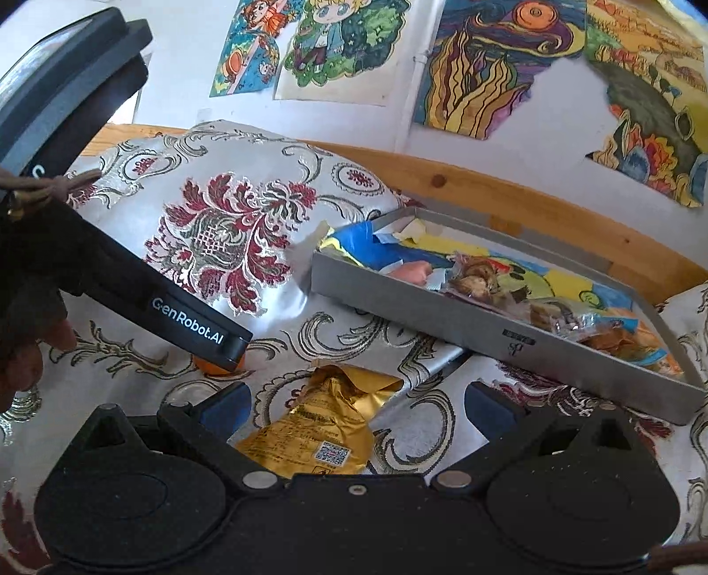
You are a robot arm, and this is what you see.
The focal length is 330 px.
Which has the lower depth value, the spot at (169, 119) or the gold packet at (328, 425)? The gold packet at (328, 425)
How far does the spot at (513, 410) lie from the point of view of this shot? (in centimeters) Roughly 9.0 cm
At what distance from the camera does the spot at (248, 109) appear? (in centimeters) Roughly 62.6 cm
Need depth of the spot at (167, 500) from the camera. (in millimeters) Roughly 43 mm
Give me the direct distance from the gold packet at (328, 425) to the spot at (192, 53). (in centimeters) Roughly 106.9 cm
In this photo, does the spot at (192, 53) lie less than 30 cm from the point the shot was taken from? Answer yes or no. No
